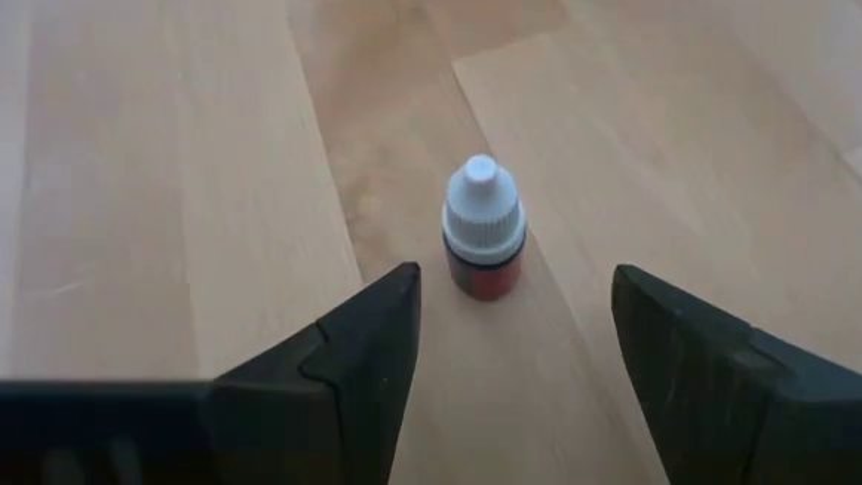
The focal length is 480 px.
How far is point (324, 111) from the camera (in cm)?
15.7
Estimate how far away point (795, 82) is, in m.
0.15
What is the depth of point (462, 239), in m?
0.10
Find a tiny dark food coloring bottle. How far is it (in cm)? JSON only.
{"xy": [482, 211], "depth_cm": 9.4}
